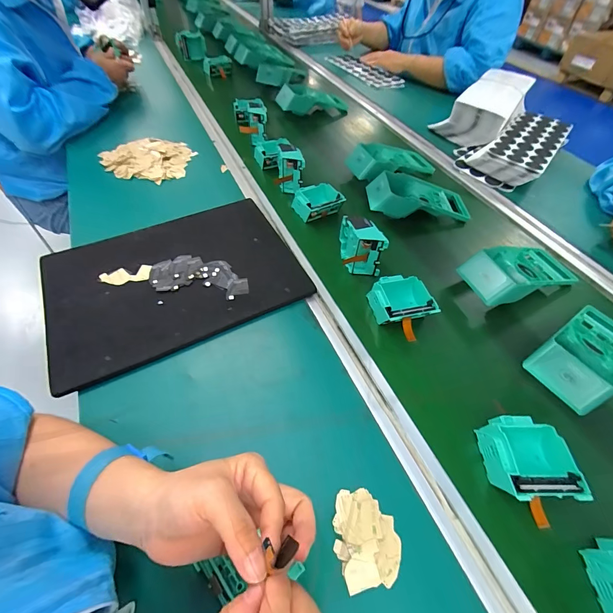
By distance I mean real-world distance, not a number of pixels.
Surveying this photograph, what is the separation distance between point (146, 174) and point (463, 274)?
0.609 m

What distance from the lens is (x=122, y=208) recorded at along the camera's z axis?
876mm

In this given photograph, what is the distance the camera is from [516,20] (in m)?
0.872

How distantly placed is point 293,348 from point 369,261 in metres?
0.186

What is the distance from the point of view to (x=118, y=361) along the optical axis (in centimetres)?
38.8

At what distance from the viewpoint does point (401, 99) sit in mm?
1047

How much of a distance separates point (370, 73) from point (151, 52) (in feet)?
2.396

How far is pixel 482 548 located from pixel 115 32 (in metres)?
1.783

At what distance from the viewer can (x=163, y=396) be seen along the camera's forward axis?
14.65 inches

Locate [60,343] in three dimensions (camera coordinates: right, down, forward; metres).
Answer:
(-0.308, 0.046, 0.399)

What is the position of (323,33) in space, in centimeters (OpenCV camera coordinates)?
(6.7, -111.2, 129.9)

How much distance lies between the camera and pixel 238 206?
57.7cm

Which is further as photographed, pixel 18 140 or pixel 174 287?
pixel 18 140

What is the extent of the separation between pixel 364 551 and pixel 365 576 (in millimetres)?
18

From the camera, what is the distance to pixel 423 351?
42.7 cm

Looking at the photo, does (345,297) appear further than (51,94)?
No

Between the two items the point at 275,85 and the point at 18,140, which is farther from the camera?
the point at 275,85

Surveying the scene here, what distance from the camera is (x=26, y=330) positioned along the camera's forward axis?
128.7 cm

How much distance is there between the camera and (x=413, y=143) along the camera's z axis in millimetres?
830

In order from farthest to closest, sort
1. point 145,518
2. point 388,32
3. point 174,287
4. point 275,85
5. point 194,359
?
point 388,32
point 275,85
point 174,287
point 194,359
point 145,518

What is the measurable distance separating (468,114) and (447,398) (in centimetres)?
67.0

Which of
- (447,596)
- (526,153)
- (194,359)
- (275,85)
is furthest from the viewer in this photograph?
(275,85)

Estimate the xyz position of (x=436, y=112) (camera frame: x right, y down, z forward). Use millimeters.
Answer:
(432, -646, 1059)
